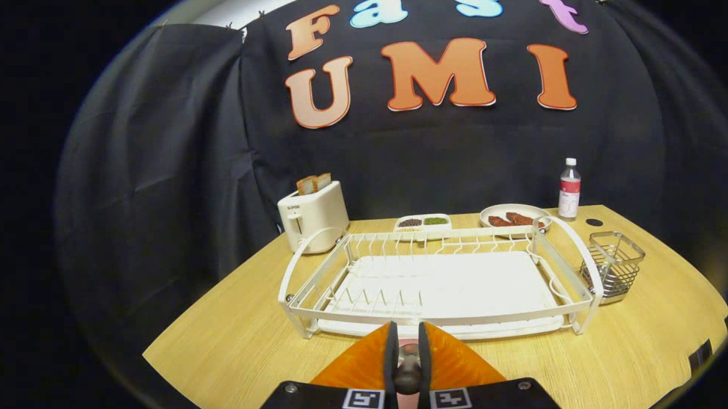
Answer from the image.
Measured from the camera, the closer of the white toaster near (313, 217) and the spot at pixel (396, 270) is the spot at pixel (396, 270).
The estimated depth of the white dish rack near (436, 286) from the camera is 374mm.
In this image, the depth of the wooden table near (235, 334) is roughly 319mm.
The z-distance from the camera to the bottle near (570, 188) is 472mm.
